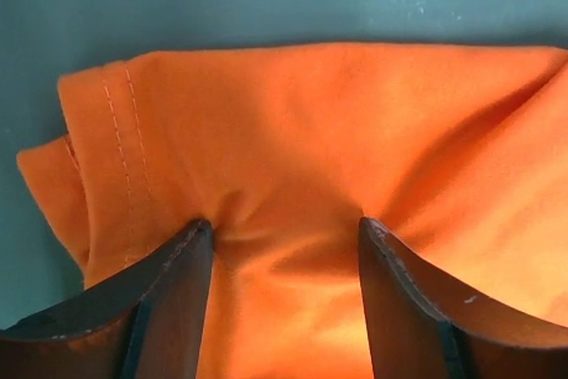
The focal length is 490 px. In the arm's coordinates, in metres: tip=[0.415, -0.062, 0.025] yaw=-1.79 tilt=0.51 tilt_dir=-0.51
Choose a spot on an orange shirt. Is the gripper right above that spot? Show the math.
Orange shirt: pixel (373, 144)
Where the gripper would land: (282, 231)
Error right in the picture ≈ 0.025 m
Error up in the picture ≈ 0.028 m
Picture right, in the arm's axes = (cos(yaw), sin(yaw)) = (cos(-1.79), sin(-1.79)) = (-0.217, -0.976)
Picture up, in the arm's axes = (-sin(yaw), cos(yaw)) = (0.976, -0.217)
Move = error right × picture right + error up × picture up = 0.025 × (-0.217, -0.976) + 0.028 × (0.976, -0.217) = (0.022, -0.030) m
New position = tip + move = (0.415, -0.062) + (0.022, -0.030) = (0.437, -0.092) m
Length of the move = √(0.022² + (-0.030)²) = 0.037 m
Lined up (within 0.02 m)? 0.037 ≥ 0.02, so no
